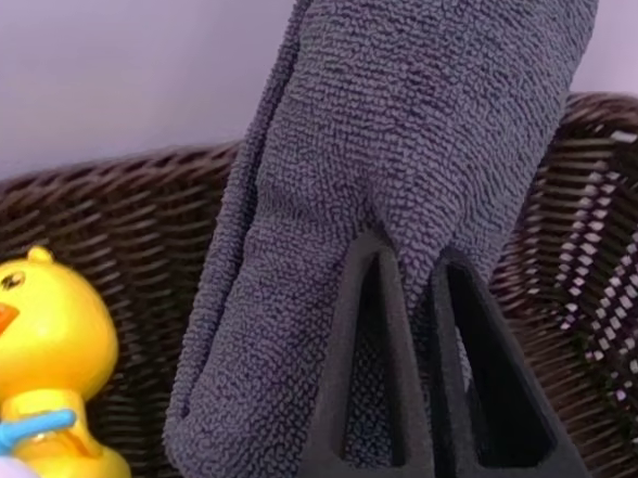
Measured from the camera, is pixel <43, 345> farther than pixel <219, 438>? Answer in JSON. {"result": true}
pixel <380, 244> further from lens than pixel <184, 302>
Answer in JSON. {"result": false}
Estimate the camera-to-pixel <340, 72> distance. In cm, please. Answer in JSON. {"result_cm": 12.4}
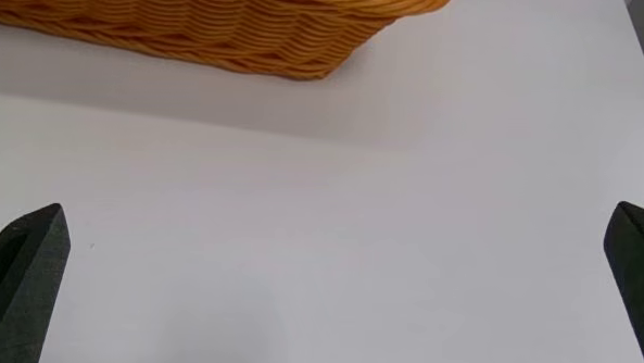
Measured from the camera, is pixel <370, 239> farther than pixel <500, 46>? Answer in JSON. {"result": false}
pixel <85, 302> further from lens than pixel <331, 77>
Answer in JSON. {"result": false}
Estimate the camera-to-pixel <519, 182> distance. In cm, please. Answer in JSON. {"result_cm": 39.6}
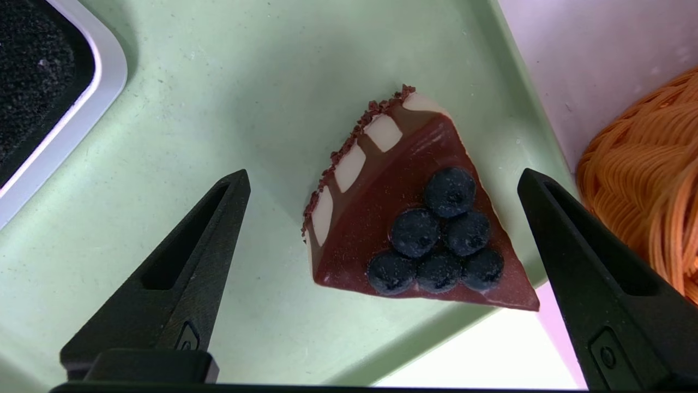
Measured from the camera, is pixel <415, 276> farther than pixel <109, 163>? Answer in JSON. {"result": false}
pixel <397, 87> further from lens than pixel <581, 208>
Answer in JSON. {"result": true}
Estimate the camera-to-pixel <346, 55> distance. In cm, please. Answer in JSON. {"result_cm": 13.2}
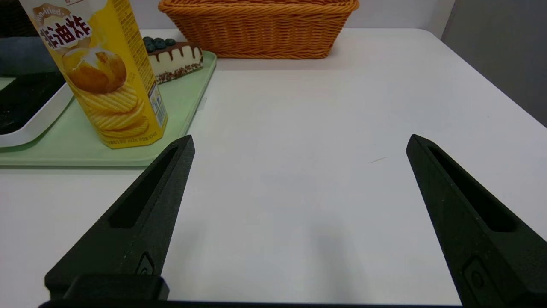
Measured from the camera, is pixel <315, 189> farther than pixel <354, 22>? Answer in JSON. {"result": false}
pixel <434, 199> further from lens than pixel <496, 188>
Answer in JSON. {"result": false}
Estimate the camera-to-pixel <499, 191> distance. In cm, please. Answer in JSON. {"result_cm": 23.9}
